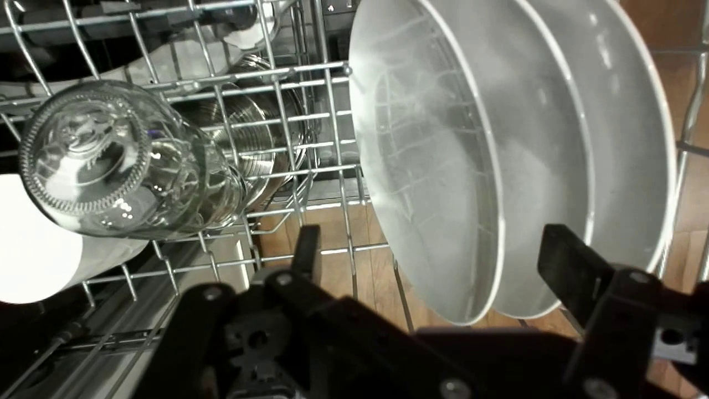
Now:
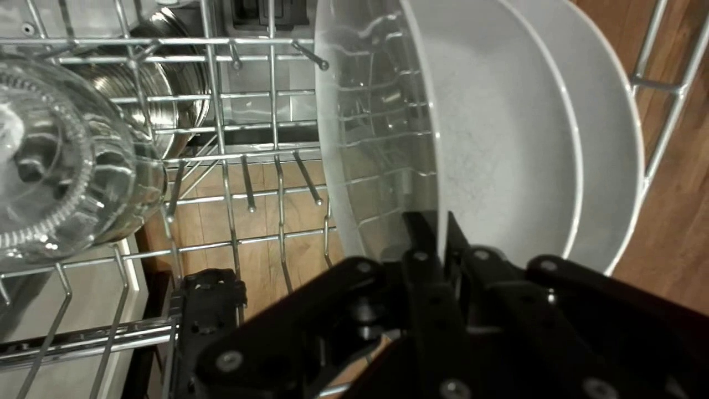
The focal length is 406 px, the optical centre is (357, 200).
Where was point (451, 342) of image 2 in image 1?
on the gripper
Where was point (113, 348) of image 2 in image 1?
hidden
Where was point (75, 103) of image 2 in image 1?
[138, 114]
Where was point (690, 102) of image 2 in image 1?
out of view
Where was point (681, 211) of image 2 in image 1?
out of view
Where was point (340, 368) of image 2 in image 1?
on the gripper
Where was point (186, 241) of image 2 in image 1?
hidden
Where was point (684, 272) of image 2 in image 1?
out of view
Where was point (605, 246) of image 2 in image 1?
[650, 236]
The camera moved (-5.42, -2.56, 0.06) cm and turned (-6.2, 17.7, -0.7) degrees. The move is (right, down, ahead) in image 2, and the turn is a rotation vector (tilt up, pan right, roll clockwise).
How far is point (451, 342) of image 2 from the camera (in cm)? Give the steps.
Match in image 1: it moves with the camera, so can't triangulate
Depth by eye ≈ 8.2 cm
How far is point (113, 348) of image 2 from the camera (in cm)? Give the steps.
Match in image 1: hidden, so can't triangulate
Depth by eye ≈ 29.7 cm
